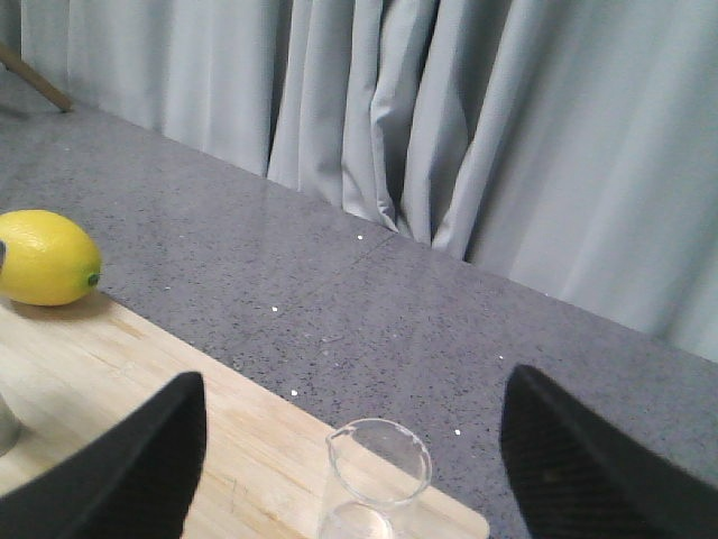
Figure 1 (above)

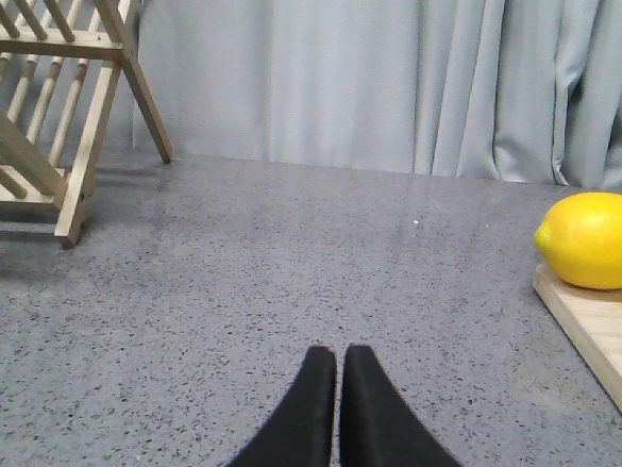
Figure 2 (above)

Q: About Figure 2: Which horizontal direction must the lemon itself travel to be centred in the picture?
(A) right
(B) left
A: B
